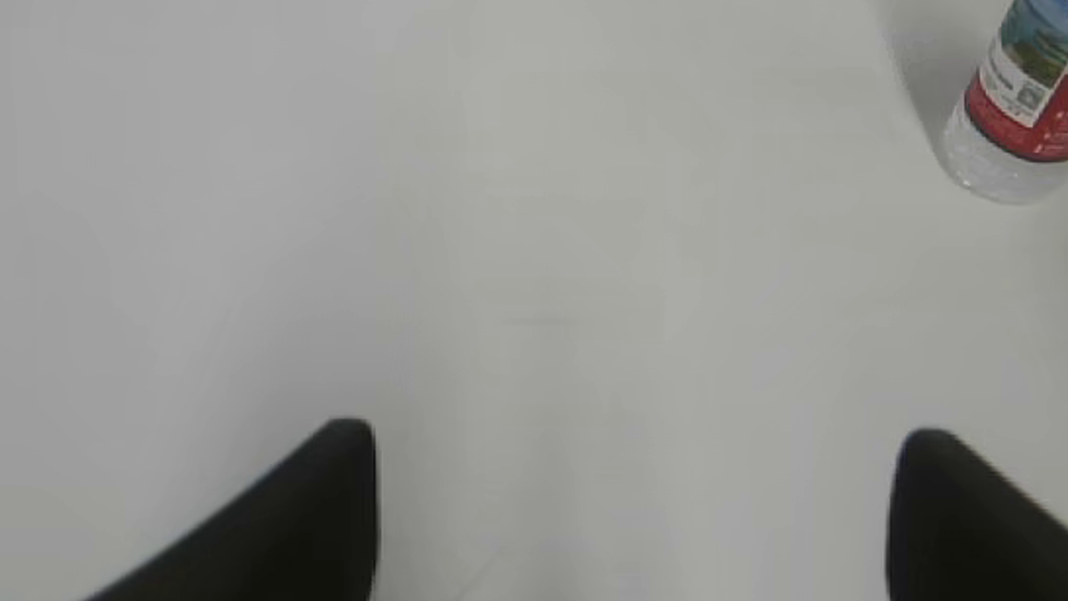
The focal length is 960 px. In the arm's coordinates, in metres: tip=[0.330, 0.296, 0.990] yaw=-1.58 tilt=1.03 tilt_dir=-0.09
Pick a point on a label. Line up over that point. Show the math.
Label: pixel (1057, 65)
Spot straight below the gripper: below the image
Offset right in the image ~ 0.191 m
Offset up in the image ~ 0.250 m
Image right, in the arm's axes = (cos(yaw), sin(yaw)) = (cos(-1.58), sin(-1.58)) = (-0.009, -1.000)
Image up, in the arm's axes = (-sin(yaw), cos(yaw)) = (1.000, -0.009)
Move = offset right * image right + offset up * image up = 0.191 * (-0.009, -1.000) + 0.250 * (1.000, -0.009) = (0.248, -0.193) m
Target = tip + move = (0.330, 0.296) + (0.248, -0.193) = (0.578, 0.103) m
Distance to move = sqrt(0.248**2 + (-0.193)**2) = 0.314 m
Lined up before the move (within 0.02 m)? 0.314 >= 0.02, so no
